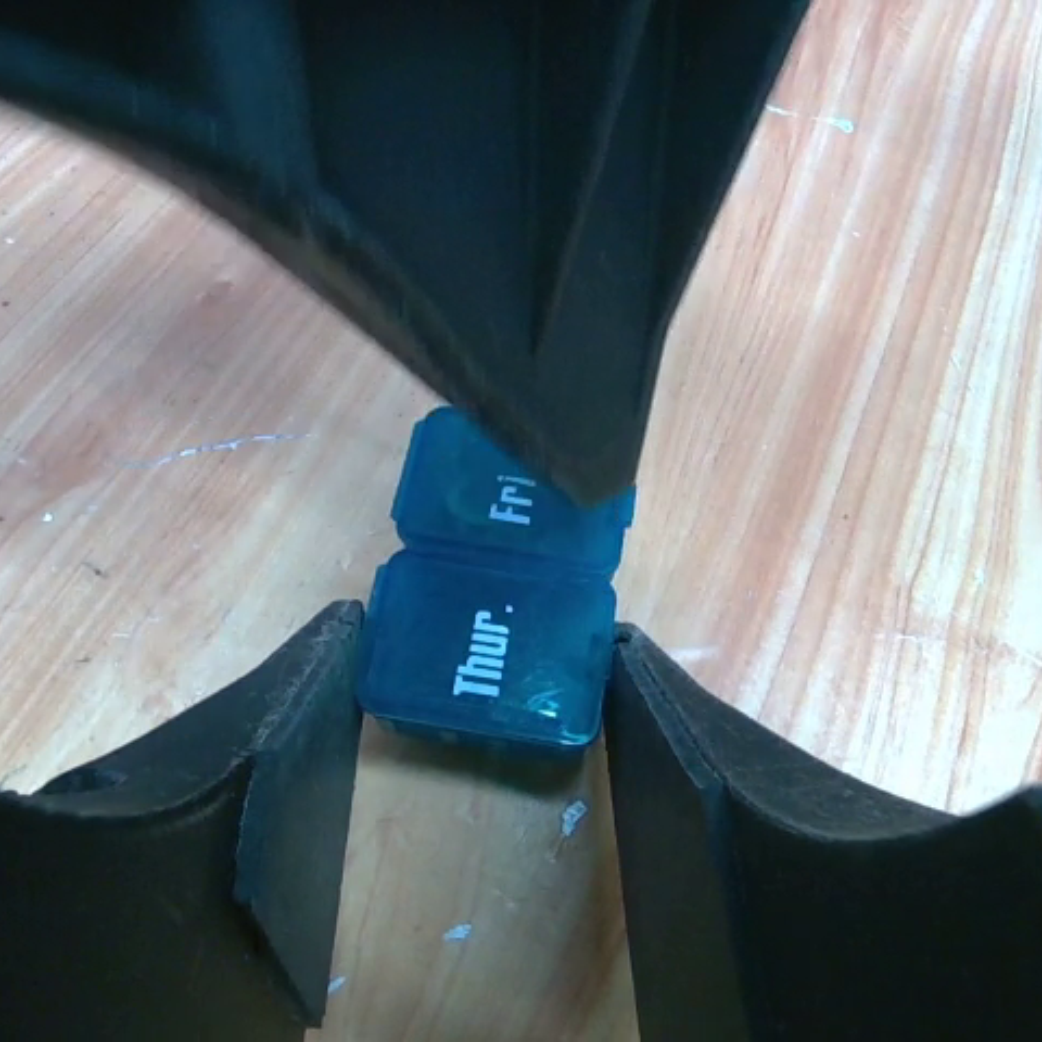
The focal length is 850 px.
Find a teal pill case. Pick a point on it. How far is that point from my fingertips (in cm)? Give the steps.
Where the fingertips would meet: at (488, 634), depth: about 14.9 cm
Teal pill case: at (491, 576), depth: about 13.8 cm
Forward = object depth - fingertip depth = 13.8 - 14.9 = -1.1 cm
Right of the fingertips: about 0.0 cm
Down from the fingertips: about -1.1 cm
Distance = sqrt(forward^2 + right^2 + down^2) = sqrt((-1.1)^2 + 0.0^2 + (-1.1)^2) = 1.6 cm
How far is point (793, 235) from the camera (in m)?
0.203
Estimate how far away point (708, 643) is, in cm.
15.7
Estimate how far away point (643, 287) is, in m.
0.112
